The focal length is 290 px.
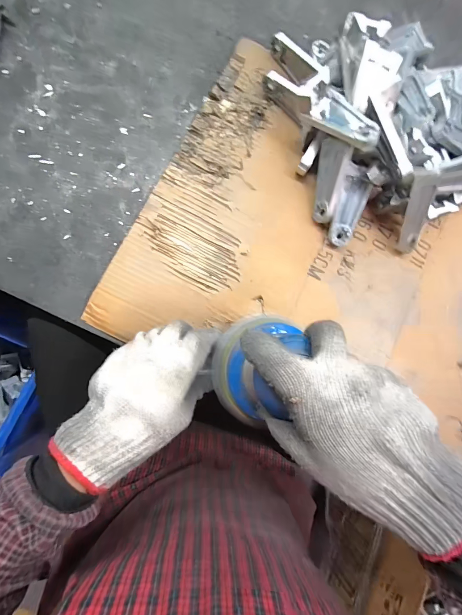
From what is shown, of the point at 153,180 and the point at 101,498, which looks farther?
the point at 153,180

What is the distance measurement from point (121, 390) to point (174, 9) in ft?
1.572

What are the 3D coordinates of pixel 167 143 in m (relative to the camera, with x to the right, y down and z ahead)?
(-0.080, -0.205, 0.362)

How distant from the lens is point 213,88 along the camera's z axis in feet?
1.224

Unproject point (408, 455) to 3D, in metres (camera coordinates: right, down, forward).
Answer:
(0.115, 0.096, 0.187)

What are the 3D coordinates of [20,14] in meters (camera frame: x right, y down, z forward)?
(-0.254, -0.355, 0.350)

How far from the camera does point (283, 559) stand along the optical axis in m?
0.246

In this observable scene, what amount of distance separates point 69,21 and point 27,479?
0.511m

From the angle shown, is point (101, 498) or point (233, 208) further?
point (233, 208)

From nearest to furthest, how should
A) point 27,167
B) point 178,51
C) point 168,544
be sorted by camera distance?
1. point 168,544
2. point 27,167
3. point 178,51

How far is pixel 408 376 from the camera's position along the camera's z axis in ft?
1.179

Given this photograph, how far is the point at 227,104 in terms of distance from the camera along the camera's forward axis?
372 mm

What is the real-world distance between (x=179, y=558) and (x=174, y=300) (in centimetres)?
23.3

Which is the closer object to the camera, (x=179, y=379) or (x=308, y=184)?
(x=179, y=379)

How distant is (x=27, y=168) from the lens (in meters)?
0.337

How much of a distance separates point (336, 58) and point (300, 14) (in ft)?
0.394

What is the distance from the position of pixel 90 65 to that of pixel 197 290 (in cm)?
31.3

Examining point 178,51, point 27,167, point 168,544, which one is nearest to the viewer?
point 168,544

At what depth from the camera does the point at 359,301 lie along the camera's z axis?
36.6 cm

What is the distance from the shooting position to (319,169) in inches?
13.86

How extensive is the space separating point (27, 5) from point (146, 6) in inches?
5.62

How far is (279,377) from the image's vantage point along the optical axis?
0.210 metres

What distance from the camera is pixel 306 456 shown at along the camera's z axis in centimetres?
21.8
